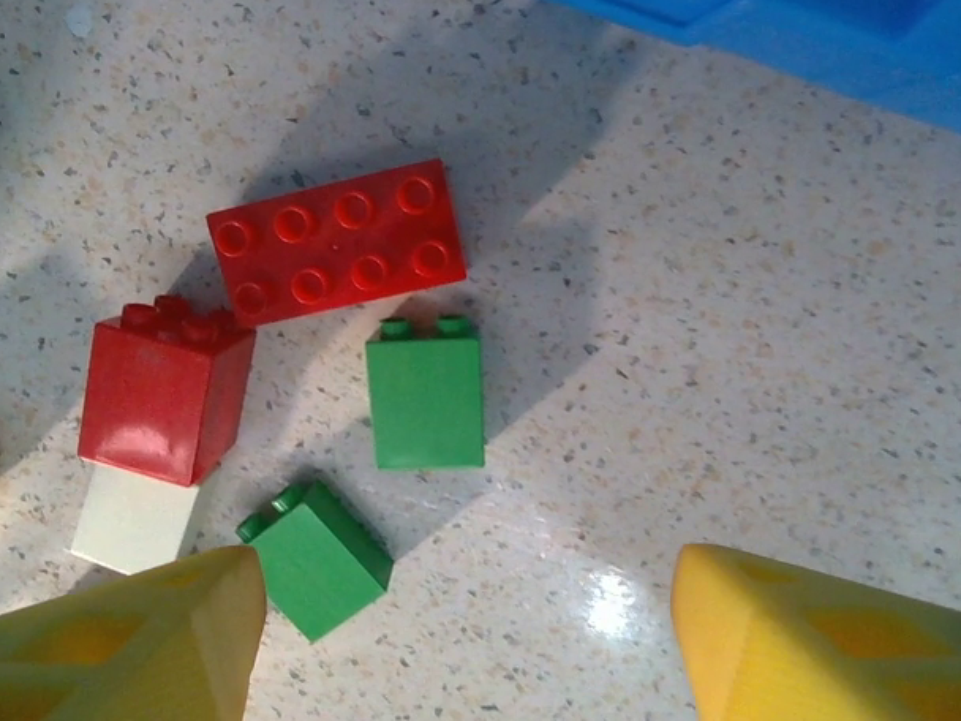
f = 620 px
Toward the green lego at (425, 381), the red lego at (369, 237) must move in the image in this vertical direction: down.
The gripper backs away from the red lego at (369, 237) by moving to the right.
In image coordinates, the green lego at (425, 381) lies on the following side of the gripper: left.
